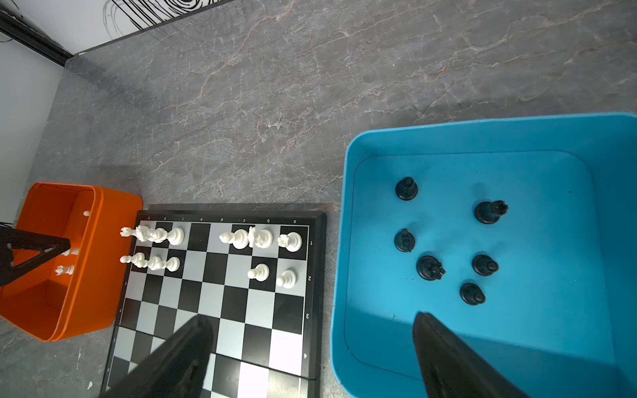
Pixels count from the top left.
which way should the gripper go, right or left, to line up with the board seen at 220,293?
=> left
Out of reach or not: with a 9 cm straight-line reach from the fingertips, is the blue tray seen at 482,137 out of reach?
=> yes
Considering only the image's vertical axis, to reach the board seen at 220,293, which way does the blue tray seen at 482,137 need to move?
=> down
